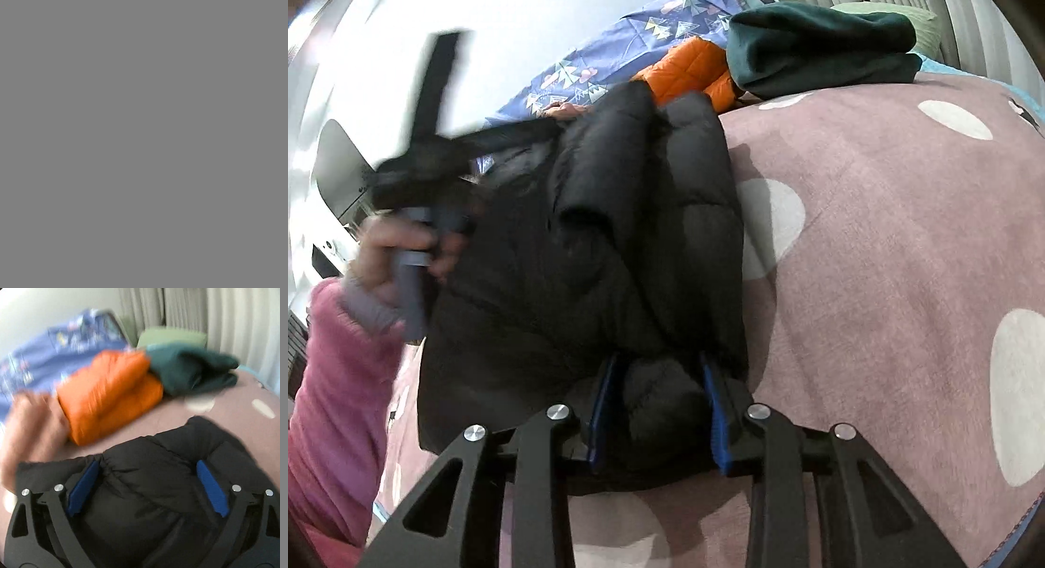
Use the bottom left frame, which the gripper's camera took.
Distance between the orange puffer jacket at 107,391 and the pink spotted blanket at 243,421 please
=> 0.259 m.
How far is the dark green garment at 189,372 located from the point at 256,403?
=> 0.196 m.
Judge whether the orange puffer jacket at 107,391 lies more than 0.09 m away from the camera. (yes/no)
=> Yes.
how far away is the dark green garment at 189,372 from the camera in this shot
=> 0.224 m.
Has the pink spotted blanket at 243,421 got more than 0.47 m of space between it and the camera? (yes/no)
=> No.
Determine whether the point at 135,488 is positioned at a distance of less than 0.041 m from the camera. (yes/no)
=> No.
